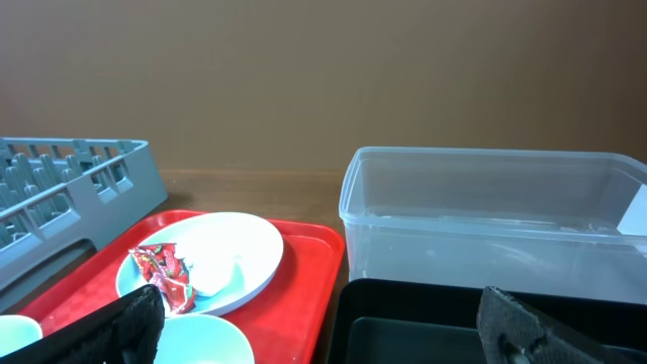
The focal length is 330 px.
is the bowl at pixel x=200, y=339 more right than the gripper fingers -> No.
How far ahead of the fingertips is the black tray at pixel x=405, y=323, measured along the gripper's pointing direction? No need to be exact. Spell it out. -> Fifteen centimetres.
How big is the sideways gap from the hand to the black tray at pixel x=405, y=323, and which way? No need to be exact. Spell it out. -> Eight centimetres right.
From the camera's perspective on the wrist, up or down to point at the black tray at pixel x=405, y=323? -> Down.
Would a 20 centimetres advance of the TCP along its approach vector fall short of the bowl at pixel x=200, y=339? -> No.
